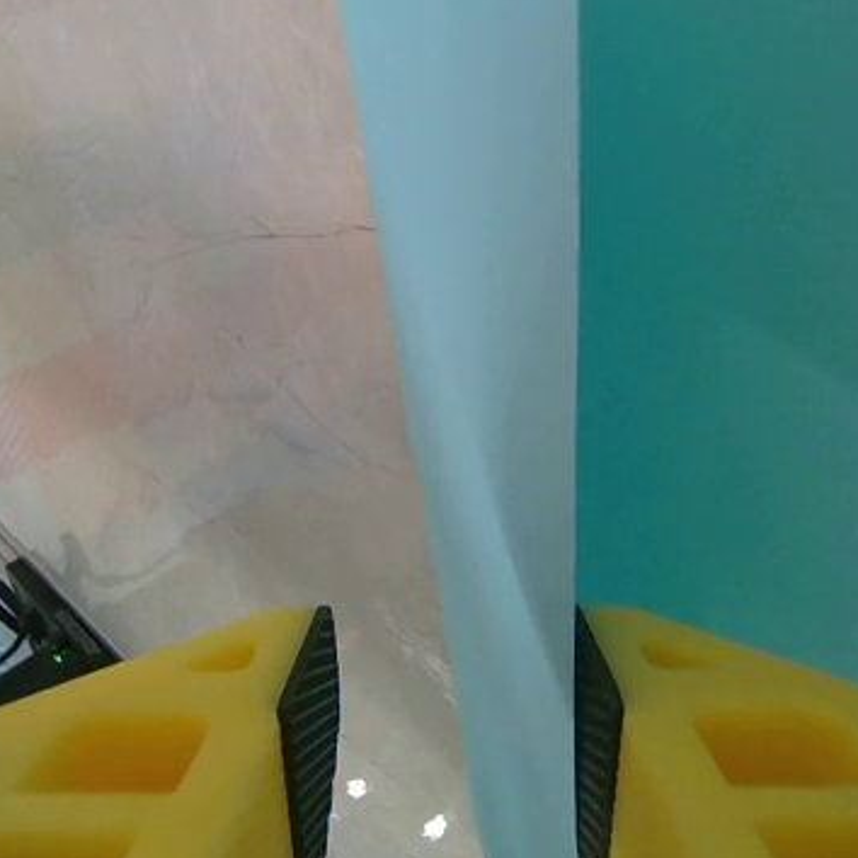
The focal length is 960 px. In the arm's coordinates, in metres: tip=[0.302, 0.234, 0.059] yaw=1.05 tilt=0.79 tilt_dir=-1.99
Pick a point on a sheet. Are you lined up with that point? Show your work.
Sheet: at (805, 195)
Where the gripper would land if lowered vertically: (718, 428)
Offset right in the picture ≈ 0.005 m
Offset up in the picture ≈ 0.035 m
Picture right, in the arm's axes = (cos(yaw), sin(yaw)) = (cos(1.05), sin(1.05)) = (0.498, 0.867)
Picture up, in the arm's axes = (-sin(yaw), cos(yaw)) = (-0.867, 0.498)
Move = offset right × picture right + offset up × picture up = 0.005 × (0.498, 0.867) + 0.035 × (-0.867, 0.498) = (-0.028, 0.022) m
Target = tip + move = (0.302, 0.234) + (-0.028, 0.022) = (0.274, 0.256) m
Length of the move = √((-0.028)² + 0.022²) = 0.036 m
Lined up (within 0.02 m)? 0.036 ≥ 0.02, so no
